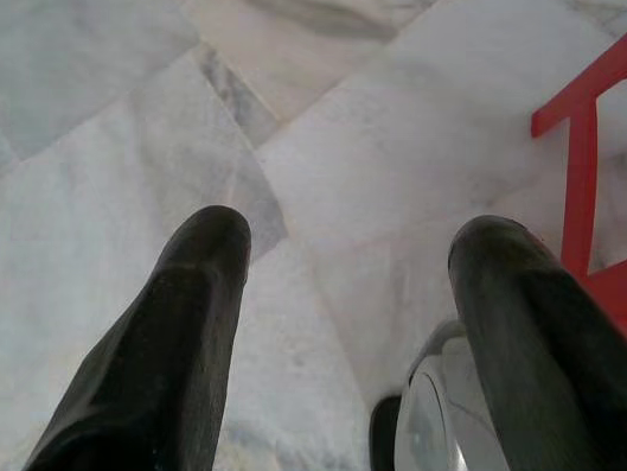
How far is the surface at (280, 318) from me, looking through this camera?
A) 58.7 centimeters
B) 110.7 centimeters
A)
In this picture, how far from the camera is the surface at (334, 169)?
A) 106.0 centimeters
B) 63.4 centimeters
B)
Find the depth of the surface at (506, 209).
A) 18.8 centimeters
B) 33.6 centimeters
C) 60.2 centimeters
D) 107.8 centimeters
C)
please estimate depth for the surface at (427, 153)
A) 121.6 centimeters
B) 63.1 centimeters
B)
